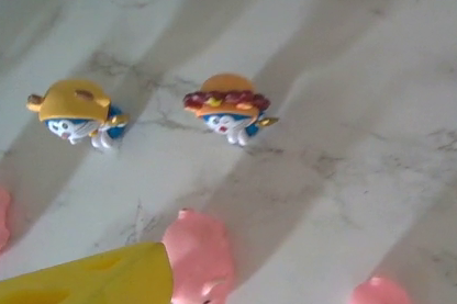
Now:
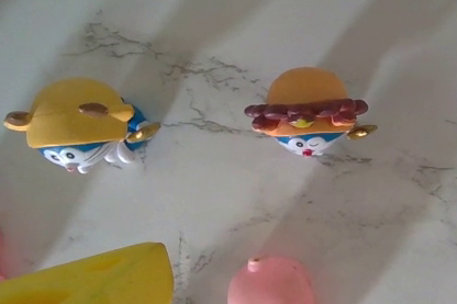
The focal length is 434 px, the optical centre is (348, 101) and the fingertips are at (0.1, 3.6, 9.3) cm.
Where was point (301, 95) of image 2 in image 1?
[218, 86]
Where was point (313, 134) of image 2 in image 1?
[224, 113]
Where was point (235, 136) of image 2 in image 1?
[187, 132]
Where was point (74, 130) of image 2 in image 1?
[69, 107]
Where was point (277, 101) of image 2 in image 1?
[202, 90]
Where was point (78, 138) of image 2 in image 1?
[71, 113]
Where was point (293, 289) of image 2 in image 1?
[210, 234]
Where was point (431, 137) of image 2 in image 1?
[329, 136]
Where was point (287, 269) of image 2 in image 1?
[208, 220]
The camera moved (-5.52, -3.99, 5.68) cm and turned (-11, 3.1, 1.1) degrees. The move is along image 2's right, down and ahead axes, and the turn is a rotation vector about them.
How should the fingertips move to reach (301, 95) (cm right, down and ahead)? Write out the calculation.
Same point in image 1: (218, 86)
Lens distortion: small
Corrected for the turn = (218, 86) rotated by (11, -3.1, -1.1) degrees = (187, 3)
Shift in x = 187 - 301 = -114 px
Pixels from centre = 187 - 348 = -161 px
Depth = (focal length × move right - pixels from centre × move ahead) / shift = (434 × (-5.52) - (-161) × 5.68) / (-114) = (-2395.68 - (-914.48)) / (-114) = -1481.2 / (-114) = 13.0 cm
Right of the camera = (x - centre x) × depth / focal length = (301 - 348) × 13.0 / 434 = -1.4 cm
Down from the camera = (y - centre y) × depth / focal length = (95 - 101) × 13.0 / 434 = -0.2 cm
Offset = (right, down, depth) - fingertips = (-1.4, -0.2, 13.0) - (0.1, 3.6, 9.3) = (-1.5, -3.8, 3.7) cm
Would closing now pinch that exact spot? no
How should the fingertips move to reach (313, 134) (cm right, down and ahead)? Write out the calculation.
Same point in image 1: (224, 113)
Lens distortion: small
Corrected for the turn = (224, 113) rotated by (11, -3.1, -1.1) degrees = (196, 31)
Shift in x = 196 - 313 = -117 px
Pixels from centre = 196 - 348 = -152 px
Depth = (focal length × move right - pixels from centre × move ahead) / shift = (434 × (-5.52) - (-152) × 5.68) / (-117) = (-2395.68 - (-863.36)) / (-117) = -1532.32 / (-117) = 13.1 cm
Right of the camera = (x - centre x) × depth / focal length = (313 - 348) × 13.1 / 434 = -1.1 cm
Down from the camera = (y - centre y) × depth / focal length = (134 - 101) × 13.1 / 434 = 1.0 cm
Offset = (right, down, depth) - fingertips = (-1.1, 1.0, 13.1) - (0.1, 3.6, 9.3) = (-1.2, -2.6, 3.8) cm
Would closing now pinch that exact spot? no
